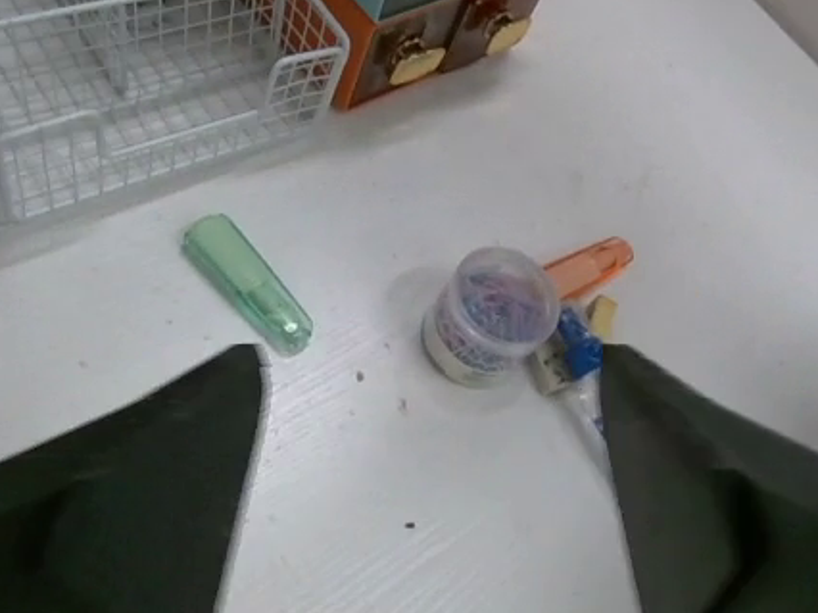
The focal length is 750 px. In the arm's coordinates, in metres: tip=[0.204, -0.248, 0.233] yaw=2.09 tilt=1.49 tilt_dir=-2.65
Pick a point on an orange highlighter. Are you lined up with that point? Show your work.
Orange highlighter: at (600, 262)
Going straight down, the gripper lands at: (270, 591)
Error right in the image: about 0.174 m
Error up in the image: about 0.204 m
Image right, in the arm's axes = (cos(yaw), sin(yaw)) = (cos(2.09), sin(2.09)) = (-0.496, 0.868)
Image up, in the arm's axes = (-sin(yaw), cos(yaw)) = (-0.868, -0.496)
Move = error right * image right + error up * image up = 0.174 * (-0.496, 0.868) + 0.204 * (-0.868, -0.496) = (-0.263, 0.050) m
New position = tip + move = (0.204, -0.248) + (-0.263, 0.050) = (-0.059, -0.198) m
Distance to move = sqrt((-0.263)^2 + 0.050^2) = 0.268 m
Lined up (within 0.02 m)? 0.268 >= 0.02, so no
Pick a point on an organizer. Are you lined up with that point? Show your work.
Organizer: at (12, 89)
Going straight down, the gripper lands at: (270, 591)
Error right in the image: about -0.175 m
Error up in the image: about 0.243 m
Image right, in the arm's axes = (cos(yaw), sin(yaw)) = (cos(2.09), sin(2.09)) = (-0.496, 0.868)
Image up, in the arm's axes = (-sin(yaw), cos(yaw)) = (-0.868, -0.496)
Move = error right * image right + error up * image up = -0.175 * (-0.496, 0.868) + 0.243 * (-0.868, -0.496) = (-0.124, -0.272) m
New position = tip + move = (0.204, -0.248) + (-0.124, -0.272) = (0.080, -0.520) m
Distance to move = sqrt((-0.124)^2 + (-0.272)^2) = 0.299 m
Lined up (within 0.02 m)? 0.299 >= 0.02, so no
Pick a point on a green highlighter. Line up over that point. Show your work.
Green highlighter: at (216, 246)
Going straight down, the gripper lands at: (270, 591)
Error right in the image: about -0.052 m
Error up in the image: about 0.160 m
Image right, in the arm's axes = (cos(yaw), sin(yaw)) = (cos(2.09), sin(2.09)) = (-0.496, 0.868)
Image up, in the arm's axes = (-sin(yaw), cos(yaw)) = (-0.868, -0.496)
Move = error right * image right + error up * image up = -0.052 * (-0.496, 0.868) + 0.160 * (-0.868, -0.496) = (-0.113, -0.124) m
New position = tip + move = (0.204, -0.248) + (-0.113, -0.124) = (0.091, -0.372) m
Distance to move = sqrt((-0.113)^2 + (-0.124)^2) = 0.168 m
Already lined up (within 0.02 m)? 0.168 >= 0.02, so no
